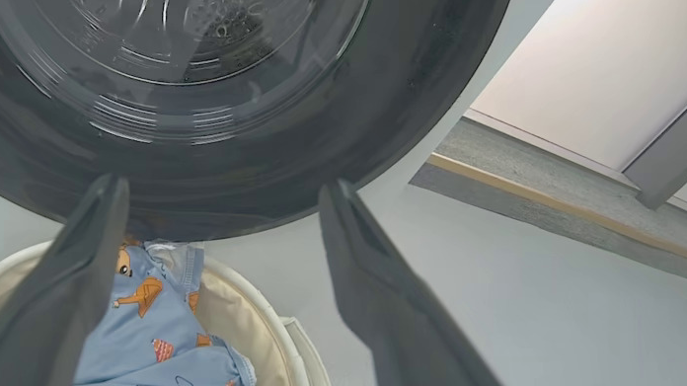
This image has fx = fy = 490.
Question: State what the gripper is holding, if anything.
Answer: The gripper is not holding anything; its jaws are open and empty.

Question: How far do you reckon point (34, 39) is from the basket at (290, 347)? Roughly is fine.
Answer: Around 372mm.

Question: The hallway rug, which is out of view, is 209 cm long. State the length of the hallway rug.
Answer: The hallway rug is 209 cm long.

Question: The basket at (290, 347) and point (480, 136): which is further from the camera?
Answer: Point (480, 136).

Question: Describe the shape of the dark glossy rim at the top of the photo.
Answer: It is round, like a large ring.

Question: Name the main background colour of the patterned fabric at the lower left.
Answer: Light blue

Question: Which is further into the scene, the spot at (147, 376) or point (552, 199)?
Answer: Point (552, 199).

